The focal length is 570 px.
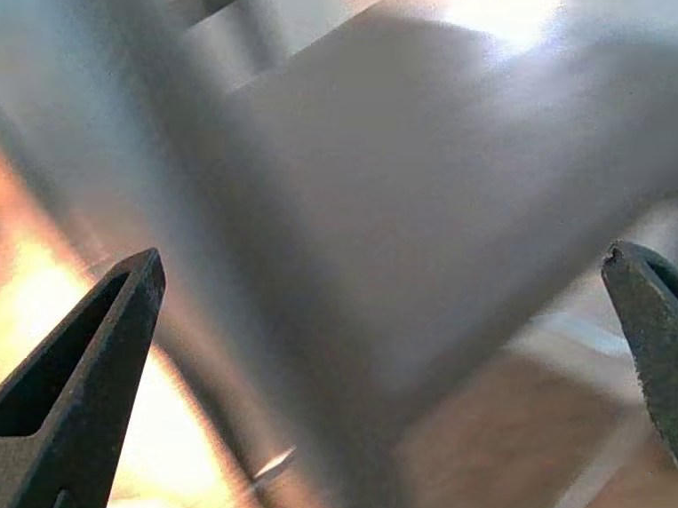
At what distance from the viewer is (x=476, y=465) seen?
2.535 ft

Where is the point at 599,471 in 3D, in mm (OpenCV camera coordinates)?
(339, 284, 724)

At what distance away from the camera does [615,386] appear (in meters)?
0.810

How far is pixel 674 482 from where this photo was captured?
0.691 m

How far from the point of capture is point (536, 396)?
0.830 m

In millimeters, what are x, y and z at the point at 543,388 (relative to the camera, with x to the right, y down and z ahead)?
(304, 201, 837)

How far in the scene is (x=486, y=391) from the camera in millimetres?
862

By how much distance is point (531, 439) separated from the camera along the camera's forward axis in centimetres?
78.1

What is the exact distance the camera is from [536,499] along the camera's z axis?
28.30 inches

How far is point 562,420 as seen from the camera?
79.0cm

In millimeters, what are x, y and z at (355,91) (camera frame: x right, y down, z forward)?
(14, -131, 471)

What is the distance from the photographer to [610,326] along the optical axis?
0.892m
